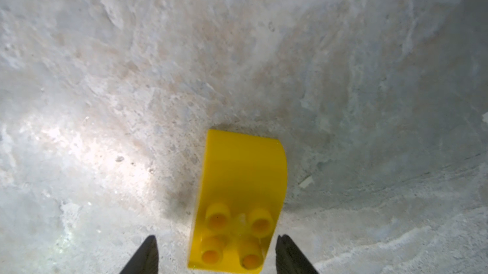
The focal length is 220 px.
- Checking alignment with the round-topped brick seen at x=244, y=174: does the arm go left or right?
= right
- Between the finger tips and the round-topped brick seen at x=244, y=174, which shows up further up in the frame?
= the round-topped brick seen at x=244, y=174
